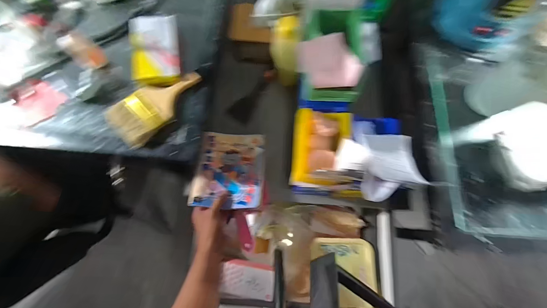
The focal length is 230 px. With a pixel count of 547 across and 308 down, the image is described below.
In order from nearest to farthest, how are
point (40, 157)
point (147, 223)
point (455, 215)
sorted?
point (455, 215) < point (40, 157) < point (147, 223)

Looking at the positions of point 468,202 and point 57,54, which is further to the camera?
point 57,54

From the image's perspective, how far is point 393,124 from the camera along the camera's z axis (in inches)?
20.28

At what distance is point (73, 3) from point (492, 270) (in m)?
1.789

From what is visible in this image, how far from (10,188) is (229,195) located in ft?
1.419

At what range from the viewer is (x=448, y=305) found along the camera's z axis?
3.495ft

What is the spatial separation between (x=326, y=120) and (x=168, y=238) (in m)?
1.086

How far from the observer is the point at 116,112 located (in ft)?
1.497

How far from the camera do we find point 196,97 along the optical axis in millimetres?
487

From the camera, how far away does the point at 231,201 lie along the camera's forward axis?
544 millimetres

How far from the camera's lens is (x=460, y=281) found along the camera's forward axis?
111.7 centimetres

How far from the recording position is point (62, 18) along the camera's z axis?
0.507m

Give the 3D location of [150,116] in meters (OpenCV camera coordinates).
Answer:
(-0.245, -0.074, 0.459)

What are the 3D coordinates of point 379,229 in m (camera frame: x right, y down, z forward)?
(0.299, 0.213, 0.651)

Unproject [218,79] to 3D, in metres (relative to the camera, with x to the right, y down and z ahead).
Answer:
(-0.161, -0.219, 0.679)

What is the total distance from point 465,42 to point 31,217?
42.05 inches

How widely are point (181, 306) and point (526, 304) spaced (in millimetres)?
1464

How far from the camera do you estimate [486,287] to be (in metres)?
1.068

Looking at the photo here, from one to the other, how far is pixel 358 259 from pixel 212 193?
0.435 m

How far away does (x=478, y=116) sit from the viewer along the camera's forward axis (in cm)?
49.0

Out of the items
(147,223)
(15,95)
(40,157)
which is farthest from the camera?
(147,223)

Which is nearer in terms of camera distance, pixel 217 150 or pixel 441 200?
pixel 441 200
